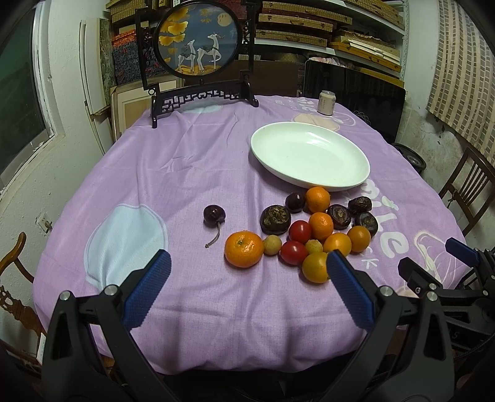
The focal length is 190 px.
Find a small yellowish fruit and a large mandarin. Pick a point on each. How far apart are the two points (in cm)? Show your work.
Small yellowish fruit: at (272, 244), depth ~ 22.1 cm
Large mandarin: at (243, 249), depth ~ 20.2 cm
Offset across the image ~ 3.4 cm
Depth offset = 22.1 - 20.2 = 1.9 cm
Straight-line distance = sqrt(offset across the image**2 + depth offset**2) = sqrt(3.4**2 + 1.9**2) = 3.9 cm
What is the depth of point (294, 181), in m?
0.293
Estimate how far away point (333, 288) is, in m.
0.189
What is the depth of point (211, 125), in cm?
51.4
